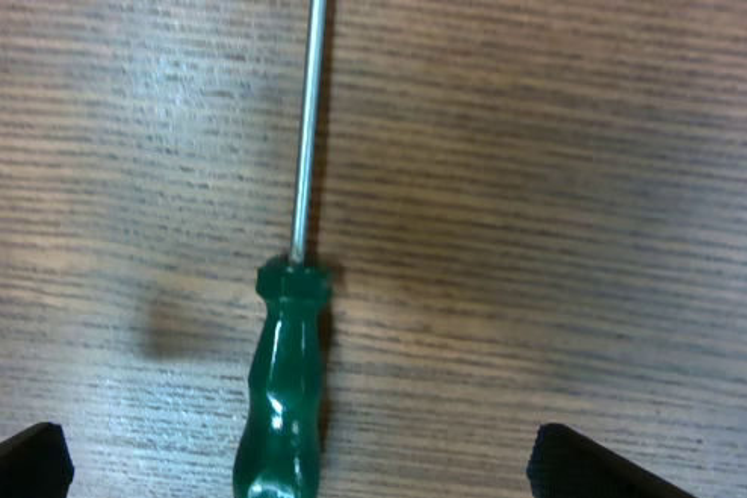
Where is the screwdriver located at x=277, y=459 relative to my fingertips, in my own frame?

left by 0.2 in, then down by 0.3 in, then forward by 0.2 in

